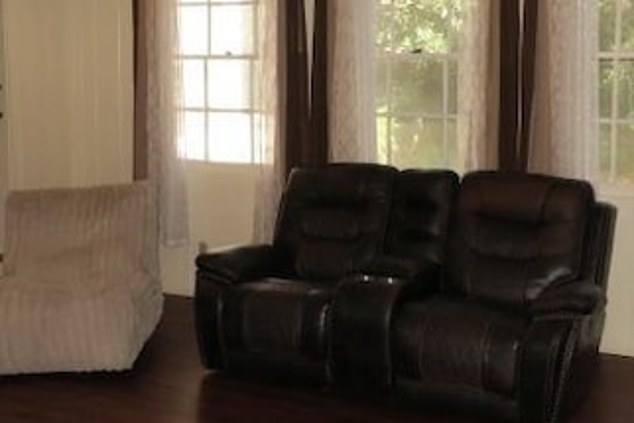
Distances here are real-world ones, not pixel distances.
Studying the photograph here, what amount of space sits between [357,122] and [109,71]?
6.41ft

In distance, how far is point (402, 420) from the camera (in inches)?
165

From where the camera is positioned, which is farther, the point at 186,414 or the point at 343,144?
the point at 343,144

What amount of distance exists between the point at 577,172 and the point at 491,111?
0.53 meters

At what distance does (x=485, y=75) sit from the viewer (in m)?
5.04

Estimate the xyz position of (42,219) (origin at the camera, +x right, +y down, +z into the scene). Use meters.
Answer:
(-1.39, 0.04, 5.07)

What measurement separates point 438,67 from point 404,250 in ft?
3.80

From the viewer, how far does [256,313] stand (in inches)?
177

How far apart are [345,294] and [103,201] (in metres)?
1.50

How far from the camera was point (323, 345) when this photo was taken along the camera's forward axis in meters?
4.37

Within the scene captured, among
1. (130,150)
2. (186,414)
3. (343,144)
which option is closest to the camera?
(186,414)

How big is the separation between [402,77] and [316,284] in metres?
1.44

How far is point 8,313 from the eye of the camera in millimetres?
4627

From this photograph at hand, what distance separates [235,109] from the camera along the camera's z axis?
6094mm

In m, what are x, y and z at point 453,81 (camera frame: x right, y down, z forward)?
(0.74, -0.71, 5.38)

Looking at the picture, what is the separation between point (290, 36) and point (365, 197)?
3.92 ft

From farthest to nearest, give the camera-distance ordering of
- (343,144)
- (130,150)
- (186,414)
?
(130,150), (343,144), (186,414)

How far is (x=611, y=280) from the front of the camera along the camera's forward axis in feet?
16.7

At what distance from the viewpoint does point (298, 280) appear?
4.88m

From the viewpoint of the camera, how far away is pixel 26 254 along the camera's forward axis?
5.02m

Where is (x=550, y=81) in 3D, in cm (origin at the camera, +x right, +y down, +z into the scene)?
(115, -64, 488)

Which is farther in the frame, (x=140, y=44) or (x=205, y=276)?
(x=140, y=44)

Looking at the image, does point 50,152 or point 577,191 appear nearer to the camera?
point 577,191
